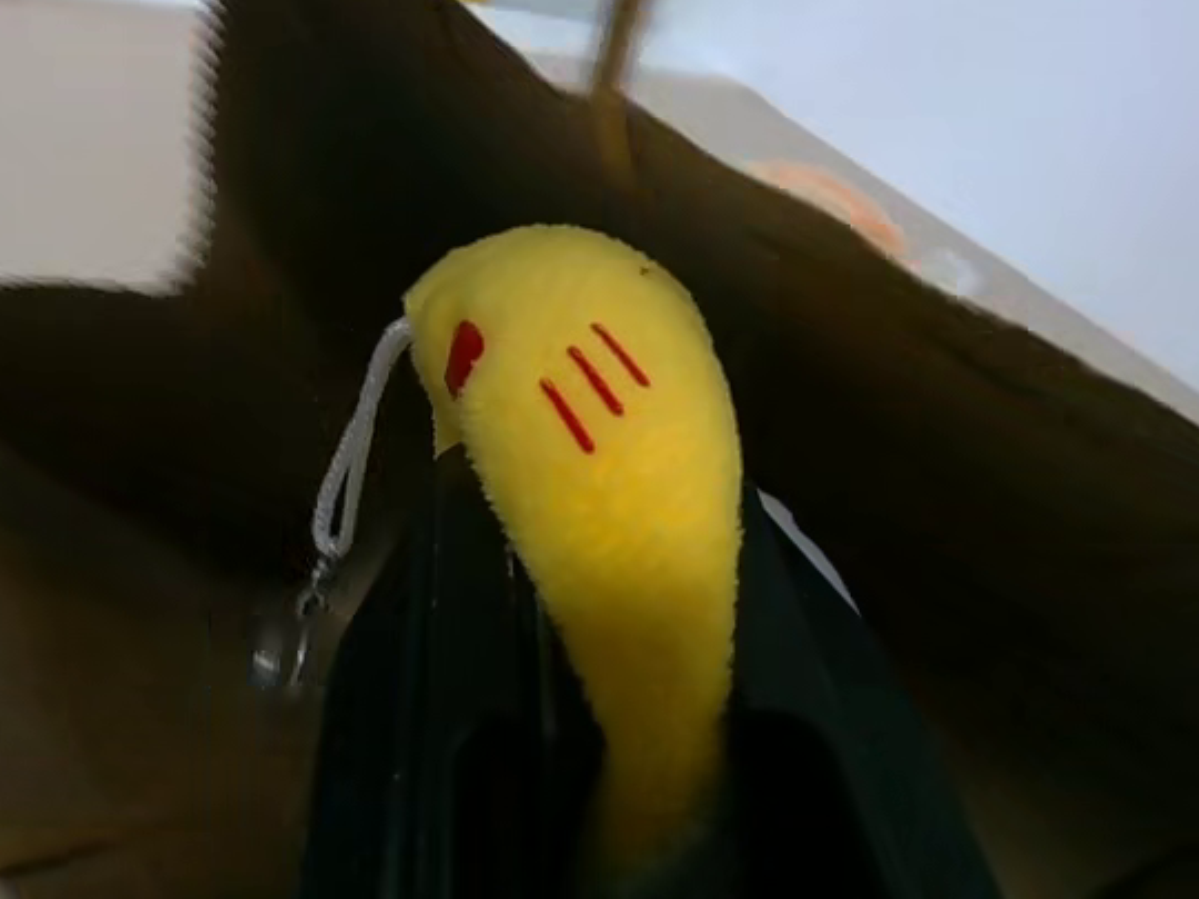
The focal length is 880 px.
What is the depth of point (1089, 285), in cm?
58.9
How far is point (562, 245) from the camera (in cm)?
7.8
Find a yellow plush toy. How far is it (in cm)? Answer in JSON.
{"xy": [609, 458], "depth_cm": 6.3}
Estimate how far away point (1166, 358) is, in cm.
55.6
